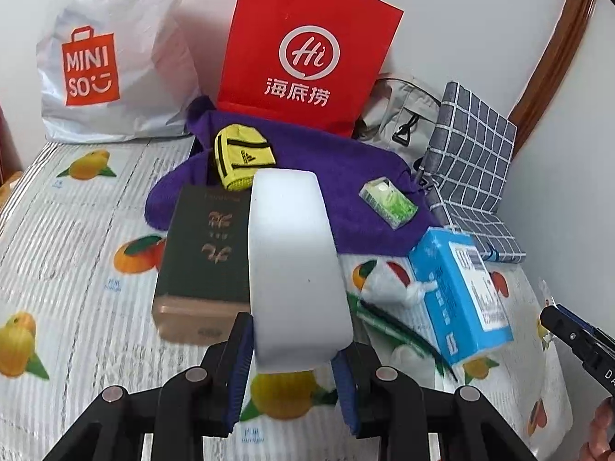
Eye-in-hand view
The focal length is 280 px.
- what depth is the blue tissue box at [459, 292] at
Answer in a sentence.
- The z-distance from the camera to the blue tissue box at [459, 292] is 0.255 metres.
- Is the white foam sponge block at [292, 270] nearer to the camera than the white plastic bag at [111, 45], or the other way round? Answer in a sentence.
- Of the white plastic bag at [111, 45] and the white foam sponge block at [292, 270], nearest the camera position is the white foam sponge block.
